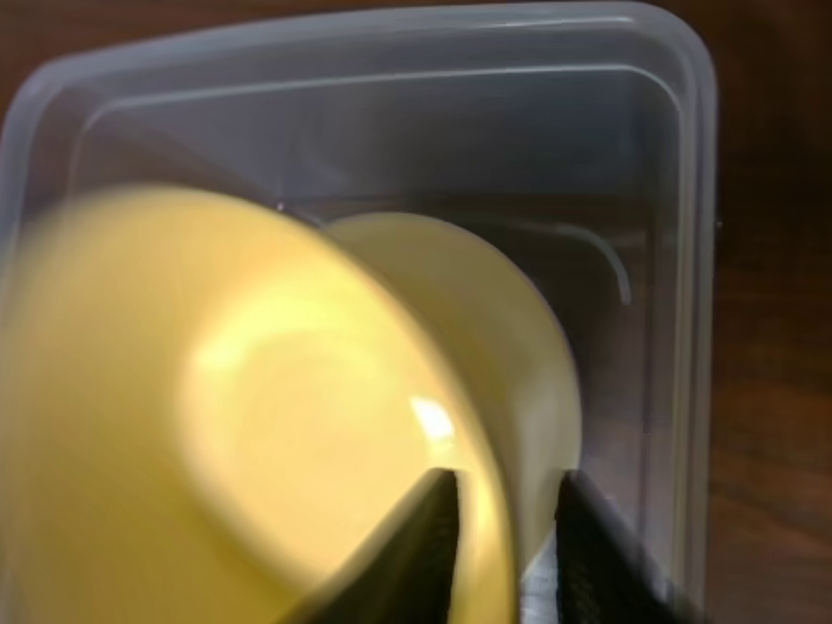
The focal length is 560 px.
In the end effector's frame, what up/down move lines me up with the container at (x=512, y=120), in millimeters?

48 up

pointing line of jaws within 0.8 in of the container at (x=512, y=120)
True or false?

false

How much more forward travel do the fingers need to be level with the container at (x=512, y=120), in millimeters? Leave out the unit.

147

